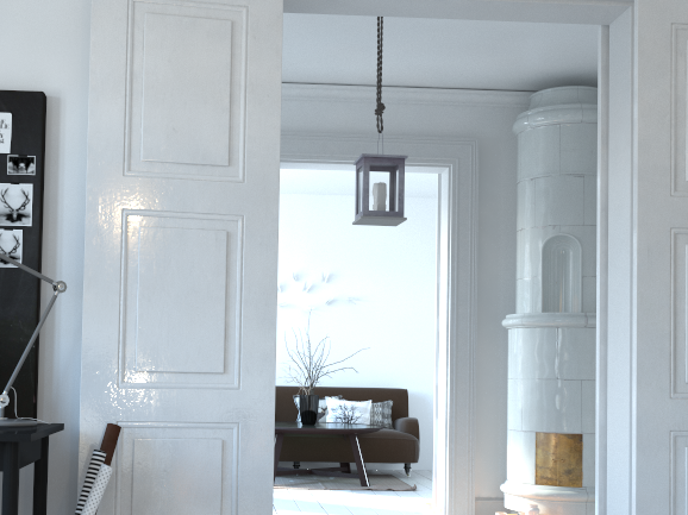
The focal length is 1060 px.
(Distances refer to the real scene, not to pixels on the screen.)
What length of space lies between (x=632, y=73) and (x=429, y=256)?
7.04m

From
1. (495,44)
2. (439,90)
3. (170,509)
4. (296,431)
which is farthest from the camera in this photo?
(296,431)

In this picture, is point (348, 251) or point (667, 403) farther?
point (348, 251)

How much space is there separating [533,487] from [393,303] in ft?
15.5

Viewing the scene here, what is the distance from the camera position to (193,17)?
3.69 m

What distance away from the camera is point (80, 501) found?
3.25 meters

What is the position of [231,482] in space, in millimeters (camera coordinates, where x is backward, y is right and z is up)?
(-3557, -384, -770)

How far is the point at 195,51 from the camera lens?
145 inches

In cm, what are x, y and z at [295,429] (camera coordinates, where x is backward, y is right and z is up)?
(-873, -40, -144)

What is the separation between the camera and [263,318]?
3.64 metres

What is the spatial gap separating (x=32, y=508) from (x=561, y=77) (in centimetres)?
454

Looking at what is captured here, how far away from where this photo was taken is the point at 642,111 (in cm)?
388

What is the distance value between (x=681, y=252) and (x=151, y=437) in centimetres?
198

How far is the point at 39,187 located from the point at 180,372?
2.66ft

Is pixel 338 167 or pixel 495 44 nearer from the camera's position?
pixel 495 44

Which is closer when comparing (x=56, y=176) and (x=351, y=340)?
(x=56, y=176)

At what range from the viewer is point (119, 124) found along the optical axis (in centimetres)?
358

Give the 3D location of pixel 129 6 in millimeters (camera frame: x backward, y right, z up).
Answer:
(-3631, -736, 858)

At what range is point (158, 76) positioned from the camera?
3.63 m

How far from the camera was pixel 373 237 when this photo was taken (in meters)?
10.9

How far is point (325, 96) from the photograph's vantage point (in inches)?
272

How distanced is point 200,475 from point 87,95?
140 centimetres

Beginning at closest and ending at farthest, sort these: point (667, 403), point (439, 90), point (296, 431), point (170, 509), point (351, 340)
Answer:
point (170, 509), point (667, 403), point (439, 90), point (296, 431), point (351, 340)
